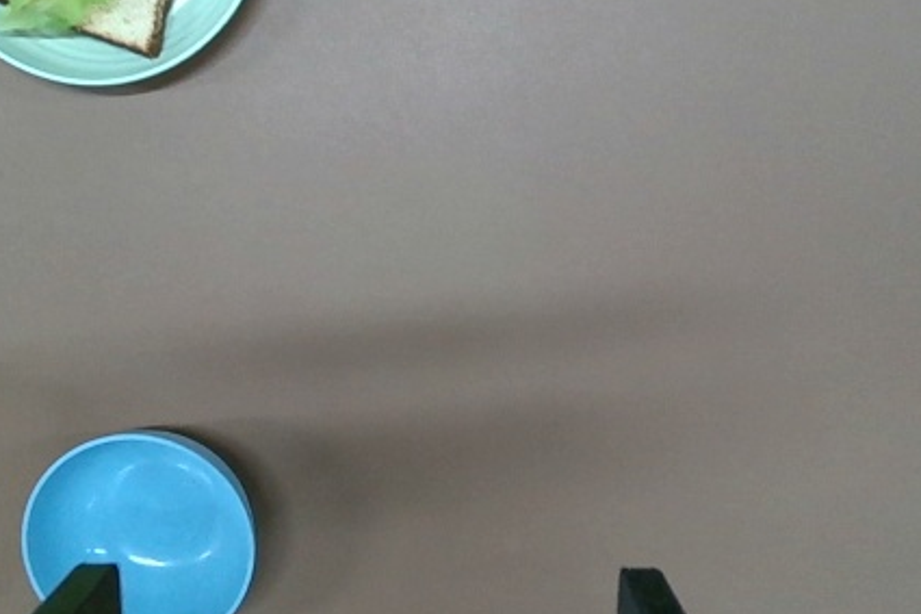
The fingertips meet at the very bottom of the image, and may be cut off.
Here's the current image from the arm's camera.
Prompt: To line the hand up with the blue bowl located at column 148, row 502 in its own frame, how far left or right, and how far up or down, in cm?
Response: left: 16.5 / down: 11.7

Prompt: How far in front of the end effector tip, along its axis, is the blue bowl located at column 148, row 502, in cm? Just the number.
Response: 35.3

